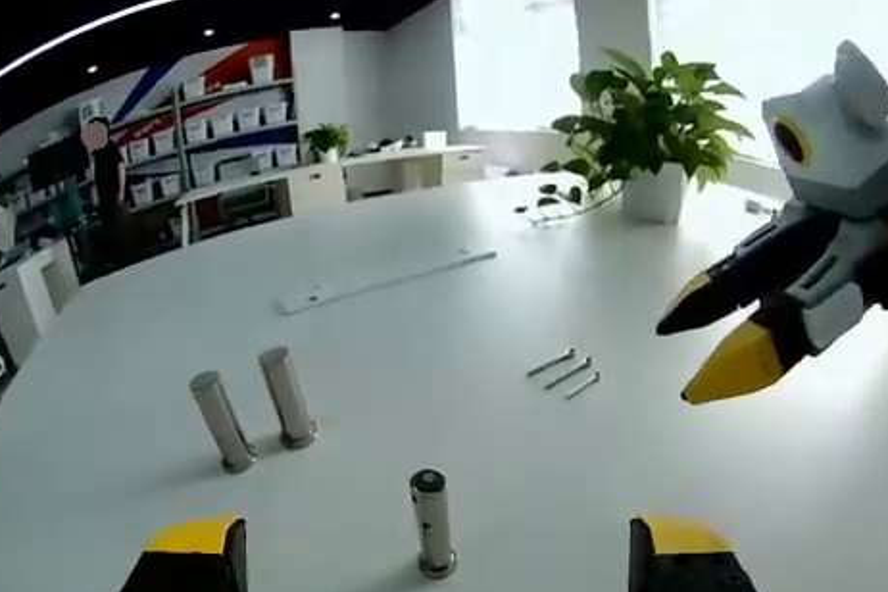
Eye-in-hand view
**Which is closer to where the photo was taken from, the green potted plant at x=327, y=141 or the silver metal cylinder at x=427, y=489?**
the silver metal cylinder

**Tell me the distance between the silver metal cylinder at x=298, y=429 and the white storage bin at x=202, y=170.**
522.5 centimeters

